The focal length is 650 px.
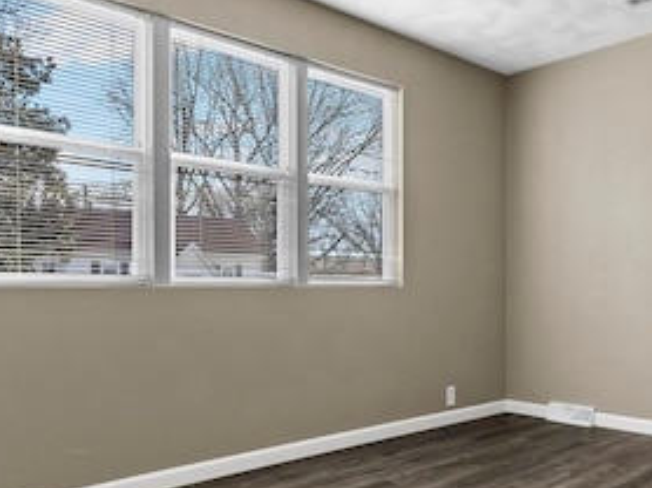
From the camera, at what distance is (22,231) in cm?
338

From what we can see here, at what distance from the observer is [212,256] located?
3.95 meters

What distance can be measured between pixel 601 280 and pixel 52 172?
3614 millimetres

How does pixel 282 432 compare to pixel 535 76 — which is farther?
pixel 535 76

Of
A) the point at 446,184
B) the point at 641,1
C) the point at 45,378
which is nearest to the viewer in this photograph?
the point at 45,378

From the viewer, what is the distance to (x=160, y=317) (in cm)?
370

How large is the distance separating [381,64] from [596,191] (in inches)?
73.4

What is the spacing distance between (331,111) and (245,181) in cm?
86

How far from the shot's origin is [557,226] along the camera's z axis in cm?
503

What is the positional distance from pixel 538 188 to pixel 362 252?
65.8 inches

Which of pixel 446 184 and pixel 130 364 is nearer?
pixel 130 364

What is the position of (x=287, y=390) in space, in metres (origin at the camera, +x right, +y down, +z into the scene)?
(-0.21, 0.92, 4.12)

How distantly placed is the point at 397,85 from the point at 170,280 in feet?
7.19

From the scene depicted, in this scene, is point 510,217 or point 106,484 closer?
point 106,484

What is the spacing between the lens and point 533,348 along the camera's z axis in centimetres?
515

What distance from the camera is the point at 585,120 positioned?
4873 mm

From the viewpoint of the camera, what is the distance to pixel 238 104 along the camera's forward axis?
162 inches

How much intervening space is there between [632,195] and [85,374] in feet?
12.1

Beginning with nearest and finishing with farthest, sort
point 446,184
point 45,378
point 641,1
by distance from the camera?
point 45,378 → point 641,1 → point 446,184

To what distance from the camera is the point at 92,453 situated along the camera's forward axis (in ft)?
11.3

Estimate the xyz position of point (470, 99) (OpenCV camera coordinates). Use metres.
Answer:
(1.20, -1.16, 5.28)

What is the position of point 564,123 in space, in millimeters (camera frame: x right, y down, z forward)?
(1922, -966, 5037)

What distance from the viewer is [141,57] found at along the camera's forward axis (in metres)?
3.80
